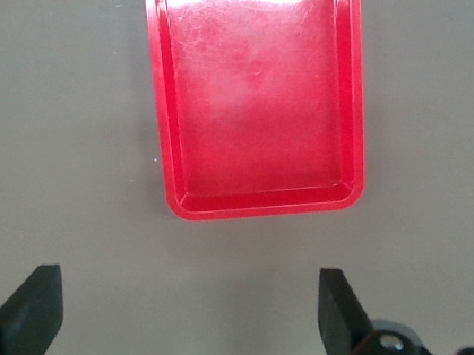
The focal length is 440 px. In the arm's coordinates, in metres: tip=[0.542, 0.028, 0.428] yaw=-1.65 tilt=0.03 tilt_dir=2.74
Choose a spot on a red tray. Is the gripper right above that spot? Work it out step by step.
Red tray: at (253, 81)
Spot straight below the gripper: (215, 115)
Offset right in the picture ≈ 0.052 m
Offset up in the picture ≈ 0.044 m
Picture right, in the arm's axes = (cos(yaw), sin(yaw)) = (cos(-1.65), sin(-1.65)) = (-0.079, -0.997)
Picture up, in the arm's axes = (-sin(yaw), cos(yaw)) = (0.997, -0.079)
Move = offset right * picture right + offset up * picture up = 0.052 * (-0.079, -0.997) + 0.044 * (0.997, -0.079) = (0.040, -0.055) m
Target = tip + move = (0.542, 0.028) + (0.040, -0.055) = (0.582, -0.027) m
Length of the move = sqrt(0.040^2 + (-0.055)^2) = 0.068 m
Lined up (within 0.02 m)? 0.068 >= 0.02, so no
